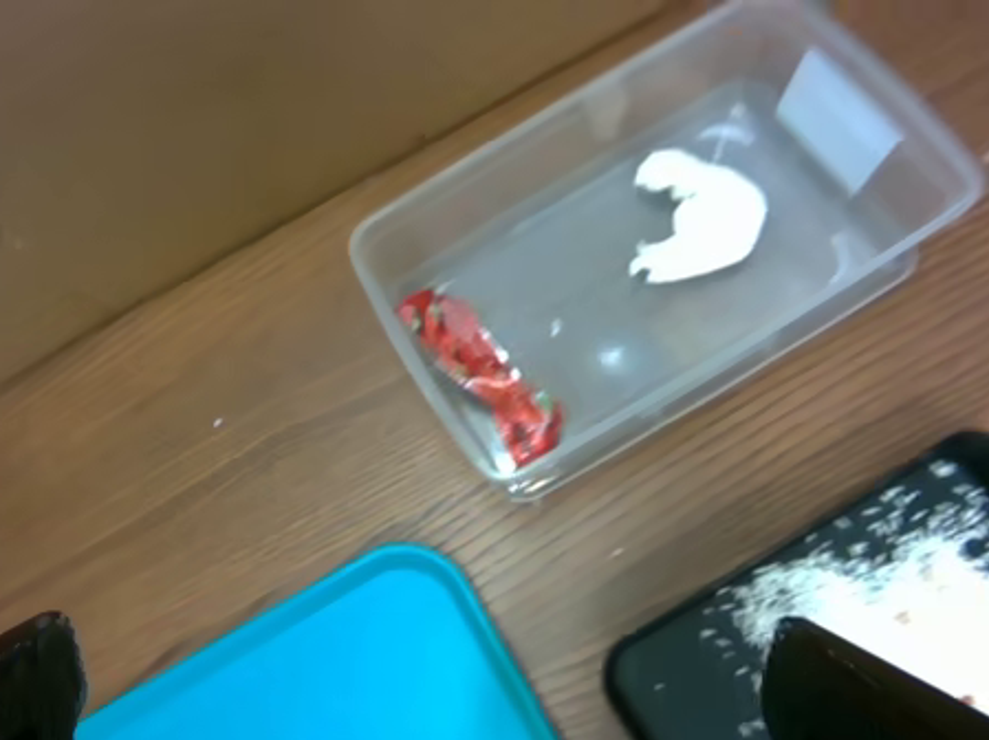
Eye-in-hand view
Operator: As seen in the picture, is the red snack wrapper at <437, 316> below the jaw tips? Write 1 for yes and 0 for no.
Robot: 0
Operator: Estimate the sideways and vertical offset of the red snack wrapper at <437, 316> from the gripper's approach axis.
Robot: right 9 mm and down 78 mm
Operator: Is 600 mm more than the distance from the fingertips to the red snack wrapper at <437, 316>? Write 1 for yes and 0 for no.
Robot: 1
